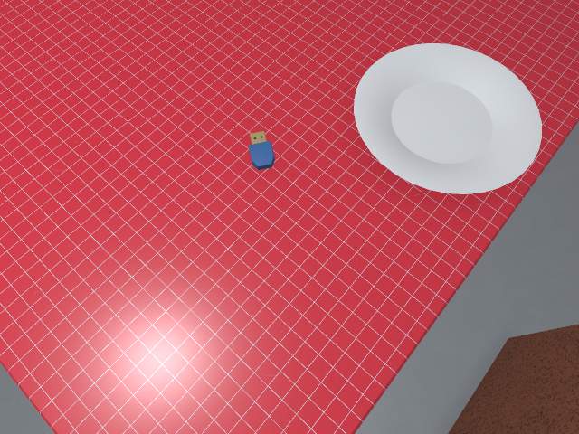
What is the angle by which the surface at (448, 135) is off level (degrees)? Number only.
0
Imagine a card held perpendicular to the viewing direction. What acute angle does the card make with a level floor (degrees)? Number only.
23
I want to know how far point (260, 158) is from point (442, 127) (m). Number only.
0.15
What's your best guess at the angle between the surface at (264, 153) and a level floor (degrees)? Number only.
1
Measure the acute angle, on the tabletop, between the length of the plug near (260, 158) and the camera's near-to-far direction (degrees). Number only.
12
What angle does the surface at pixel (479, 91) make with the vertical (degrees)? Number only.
63
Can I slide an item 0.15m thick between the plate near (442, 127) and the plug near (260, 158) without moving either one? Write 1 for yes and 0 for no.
0
